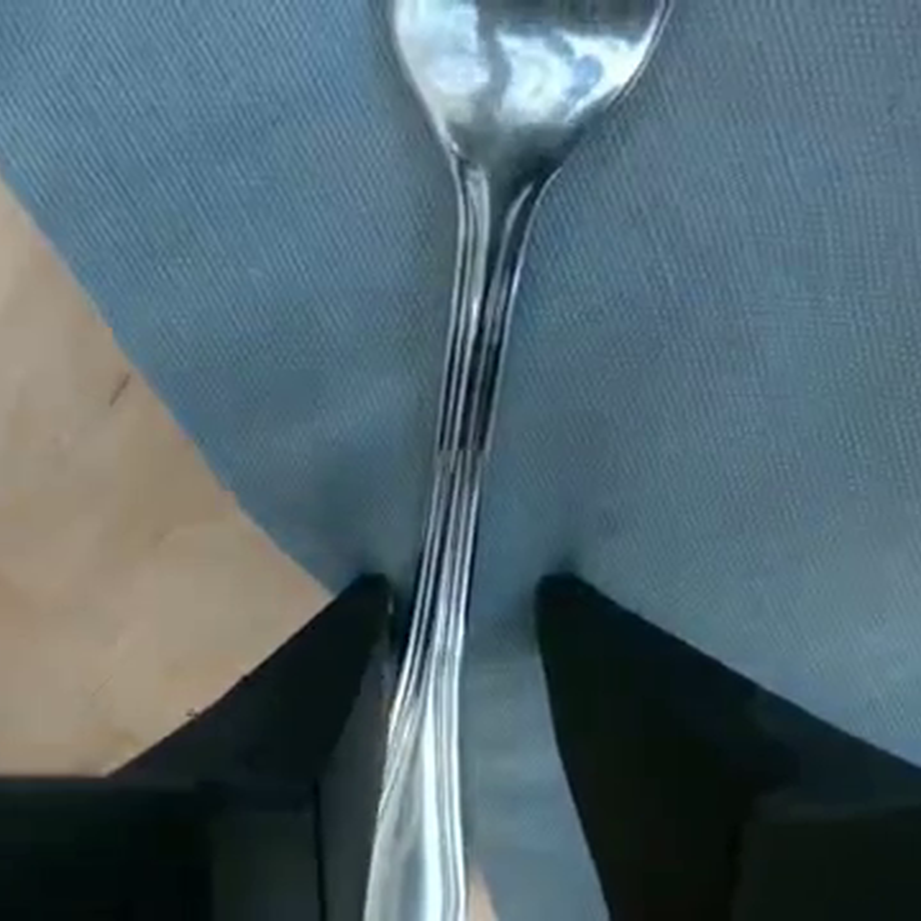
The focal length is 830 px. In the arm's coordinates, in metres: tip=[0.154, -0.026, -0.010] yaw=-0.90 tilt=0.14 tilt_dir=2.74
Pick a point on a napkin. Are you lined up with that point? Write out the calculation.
Napkin: at (871, 385)
Where the gripper would land: (442, 612)
Offset right in the image ≈ 0.048 m
Offset up in the image ≈ 0.032 m
Image right, in the arm's axes = (cos(yaw), sin(yaw)) = (cos(-0.90), sin(-0.90)) = (0.622, -0.783)
Image up, in the arm's axes = (-sin(yaw), cos(yaw)) = (0.783, 0.622)
Move = offset right × image right + offset up × image up = 0.048 × (0.622, -0.783) + 0.032 × (0.783, 0.622) = (0.055, -0.018) m
Target = tip + move = (0.154, -0.026) + (0.055, -0.018) = (0.209, -0.044) m
Distance to move = √(0.055² + (-0.018)²) = 0.058 m
Lined up (within 0.02 m)? 0.058 ≥ 0.02, so no
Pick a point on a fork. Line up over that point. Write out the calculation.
Fork: at (474, 305)
Where the gripper would land: (442, 612)
Offset right in the image ≈ 0.002 m
Offset up in the image ≈ 0.042 m
Image right, in the arm's axes = (cos(yaw), sin(yaw)) = (cos(-0.90), sin(-0.90)) = (0.622, -0.783)
Image up, in the arm's axes = (-sin(yaw), cos(yaw)) = (0.783, 0.622)
Move = offset right × image right + offset up × image up = 0.002 × (0.622, -0.783) + 0.042 × (0.783, 0.622) = (0.034, 0.025) m
Target = tip + move = (0.154, -0.026) + (0.034, 0.025) = (0.188, -0.001) m
Distance to move = √(0.034² + 0.025²) = 0.042 m
Lined up before the move (within 0.02 m)? 0.042 ≥ 0.02, so no
